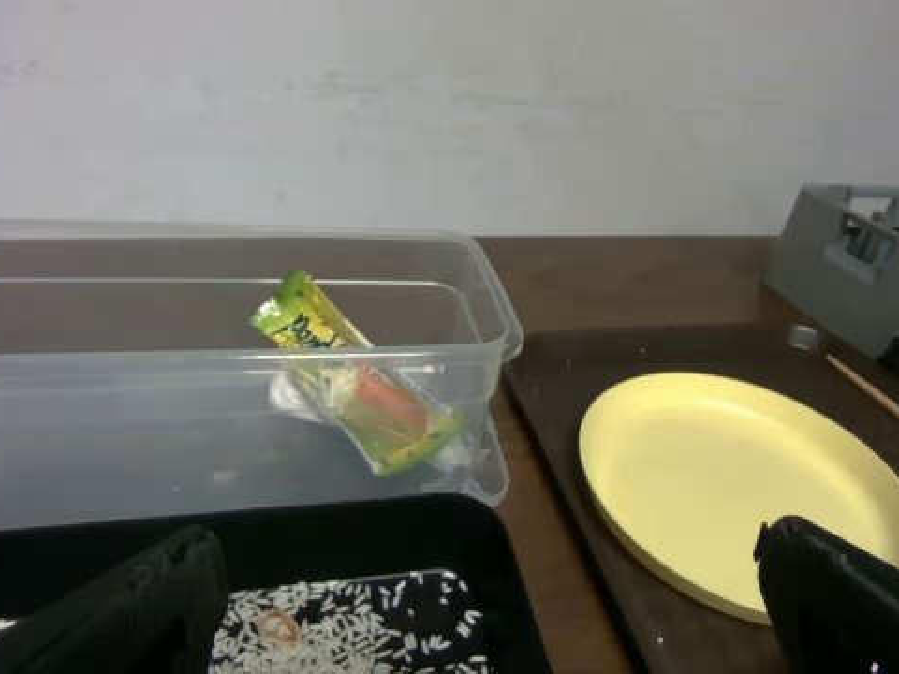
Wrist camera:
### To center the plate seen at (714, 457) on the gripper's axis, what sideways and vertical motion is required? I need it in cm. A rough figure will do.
The alignment correction needed for the plate seen at (714, 457) in the tool frame is 14 cm to the right and 16 cm down.

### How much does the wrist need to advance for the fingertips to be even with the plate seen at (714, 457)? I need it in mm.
To be level with the plate seen at (714, 457), the gripper must still advance 229 mm.

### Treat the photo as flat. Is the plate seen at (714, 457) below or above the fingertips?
The plate seen at (714, 457) appears above the fingertips in the photo.

